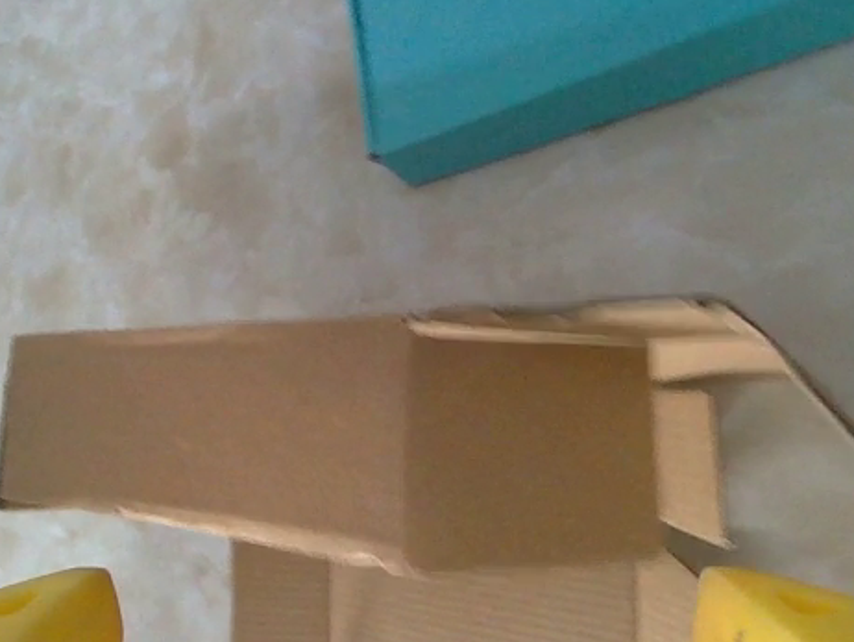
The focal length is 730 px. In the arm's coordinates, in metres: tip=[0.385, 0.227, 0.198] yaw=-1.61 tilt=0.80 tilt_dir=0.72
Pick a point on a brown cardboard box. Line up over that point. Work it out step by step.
Brown cardboard box: pixel (498, 443)
Spot straight below the gripper: (597, 527)
Offset right in the image: about -0.014 m
Offset up in the image: about 0.017 m
Image right, in the arm's axes = (cos(yaw), sin(yaw)) = (cos(-1.61), sin(-1.61)) = (-0.039, -0.999)
Image up, in the arm's axes = (-sin(yaw), cos(yaw)) = (0.999, -0.039)
Move = offset right * image right + offset up * image up = -0.014 * (-0.039, -0.999) + 0.017 * (0.999, -0.039) = (0.018, 0.013) m
New position = tip + move = (0.385, 0.227) + (0.018, 0.013) = (0.403, 0.240) m
Distance to move = sqrt(0.018^2 + 0.013^2) = 0.022 m
Lined up to begin with (within 0.02 m)? 0.022 >= 0.02, so no
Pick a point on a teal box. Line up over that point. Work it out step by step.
Teal box: pixel (531, 12)
Spot straight below the gripper: (597, 527)
Offset right in the image: about -0.049 m
Offset up in the image: about 0.163 m
Image right, in the arm's axes = (cos(yaw), sin(yaw)) = (cos(-1.61), sin(-1.61)) = (-0.039, -0.999)
Image up, in the arm's axes = (-sin(yaw), cos(yaw)) = (0.999, -0.039)
Move = offset right * image right + offset up * image up = -0.049 * (-0.039, -0.999) + 0.163 * (0.999, -0.039) = (0.165, 0.043) m
New position = tip + move = (0.385, 0.227) + (0.165, 0.043) = (0.550, 0.270) m
Distance to move = sqrt(0.165^2 + 0.043^2) = 0.171 m
Lined up to begin with (within 0.02 m)? 0.171 >= 0.02, so no
